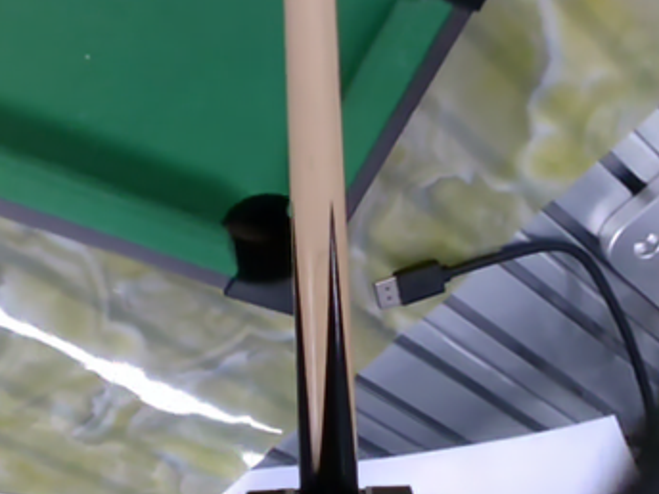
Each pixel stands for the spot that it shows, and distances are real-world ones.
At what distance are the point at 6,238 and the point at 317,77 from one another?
330mm

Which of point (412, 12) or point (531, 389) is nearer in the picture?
point (412, 12)

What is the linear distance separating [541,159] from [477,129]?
1.67 inches

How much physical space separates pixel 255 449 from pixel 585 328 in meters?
0.229

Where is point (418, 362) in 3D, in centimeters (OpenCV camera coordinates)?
(5.7, 7.4, 54.7)

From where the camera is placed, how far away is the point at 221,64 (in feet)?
1.164

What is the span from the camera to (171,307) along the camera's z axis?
19.40 inches

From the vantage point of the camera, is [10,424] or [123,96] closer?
[123,96]

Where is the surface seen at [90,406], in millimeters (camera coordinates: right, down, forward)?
(-146, 98, 528)

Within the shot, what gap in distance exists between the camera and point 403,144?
0.451 m

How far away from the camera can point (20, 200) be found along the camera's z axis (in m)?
0.357

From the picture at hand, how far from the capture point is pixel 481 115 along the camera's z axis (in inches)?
17.65

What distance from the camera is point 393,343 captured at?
53.4cm

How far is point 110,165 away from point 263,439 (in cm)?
25.8

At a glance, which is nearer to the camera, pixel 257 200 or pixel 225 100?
pixel 225 100

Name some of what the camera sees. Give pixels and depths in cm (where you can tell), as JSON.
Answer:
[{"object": "USB cable", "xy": [422, 282]}, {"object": "felt", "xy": [58, 58], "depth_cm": 34.3}, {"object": "cue stick", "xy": [315, 79], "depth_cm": 16.9}]

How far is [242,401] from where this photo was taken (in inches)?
21.36

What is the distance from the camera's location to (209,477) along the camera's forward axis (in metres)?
0.580
